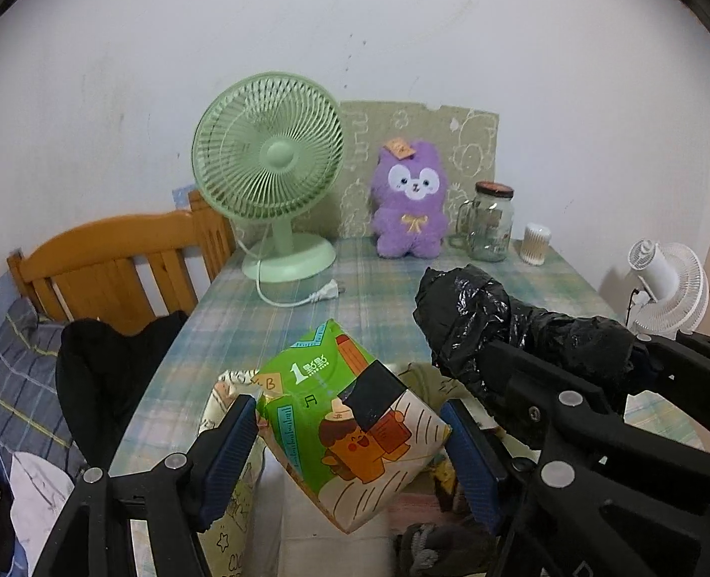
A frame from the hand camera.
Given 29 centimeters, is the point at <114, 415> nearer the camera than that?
No.
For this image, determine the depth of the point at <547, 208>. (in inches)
Roughly 23.9 inches.
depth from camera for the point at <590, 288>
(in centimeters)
Roughly 46.8 centimeters.
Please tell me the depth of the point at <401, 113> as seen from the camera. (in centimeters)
Roughly 52.0 centimeters.
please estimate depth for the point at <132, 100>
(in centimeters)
Roughly 44.7 centimeters.
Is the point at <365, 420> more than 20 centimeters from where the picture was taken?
No.
